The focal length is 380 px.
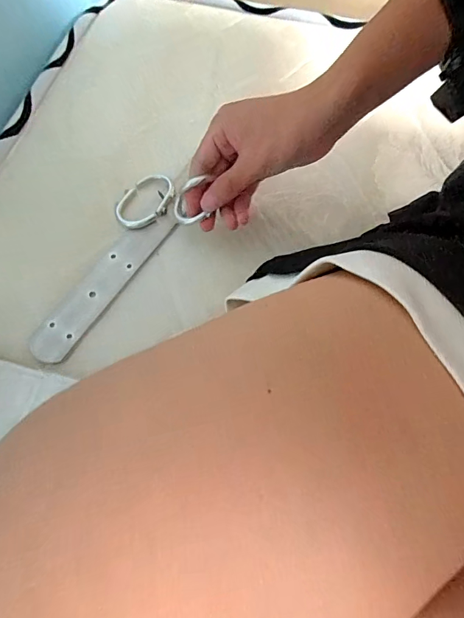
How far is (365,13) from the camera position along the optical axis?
0.482 m

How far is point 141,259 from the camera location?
1.084ft

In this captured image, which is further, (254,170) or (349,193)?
(349,193)

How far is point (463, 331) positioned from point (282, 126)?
0.203 meters

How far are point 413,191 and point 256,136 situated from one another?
7.50 inches

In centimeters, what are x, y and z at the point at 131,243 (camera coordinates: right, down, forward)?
(-8.9, -5.8, 33.6)

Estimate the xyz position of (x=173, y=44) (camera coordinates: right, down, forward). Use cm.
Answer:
(-6.9, -31.2, 44.9)

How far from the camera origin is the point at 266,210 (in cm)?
35.8

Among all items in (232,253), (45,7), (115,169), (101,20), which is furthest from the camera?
(45,7)

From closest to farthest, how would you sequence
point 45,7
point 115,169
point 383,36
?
point 383,36, point 115,169, point 45,7

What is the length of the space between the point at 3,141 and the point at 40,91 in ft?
0.270

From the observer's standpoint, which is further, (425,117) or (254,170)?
(425,117)

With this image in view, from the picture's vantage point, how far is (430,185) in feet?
1.271

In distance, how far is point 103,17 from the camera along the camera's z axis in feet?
1.493

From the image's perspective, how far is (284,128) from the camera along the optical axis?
283 mm

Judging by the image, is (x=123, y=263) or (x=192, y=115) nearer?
(x=123, y=263)

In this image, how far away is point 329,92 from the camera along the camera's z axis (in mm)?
276

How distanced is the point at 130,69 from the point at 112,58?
2.6cm

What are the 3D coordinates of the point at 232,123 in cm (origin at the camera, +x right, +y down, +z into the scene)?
(0.0, -14.2, 29.1)

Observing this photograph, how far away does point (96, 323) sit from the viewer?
0.307 metres

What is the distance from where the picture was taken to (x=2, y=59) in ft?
1.985

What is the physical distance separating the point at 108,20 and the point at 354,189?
0.358 metres

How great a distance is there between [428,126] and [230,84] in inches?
8.72
